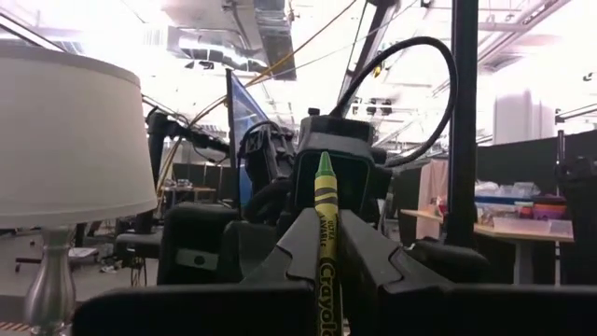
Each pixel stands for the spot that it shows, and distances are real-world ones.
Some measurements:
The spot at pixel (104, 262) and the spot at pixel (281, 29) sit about 3.42 m from each other.
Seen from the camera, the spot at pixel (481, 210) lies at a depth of 2.10 m.
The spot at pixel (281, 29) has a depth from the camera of 3.30 m.
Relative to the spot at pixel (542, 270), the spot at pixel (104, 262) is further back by 1.62 m.
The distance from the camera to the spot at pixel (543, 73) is 3.58 m.
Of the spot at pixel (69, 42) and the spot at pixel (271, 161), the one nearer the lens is the spot at pixel (271, 161).
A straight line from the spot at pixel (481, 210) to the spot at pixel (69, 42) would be 4.70 m long.
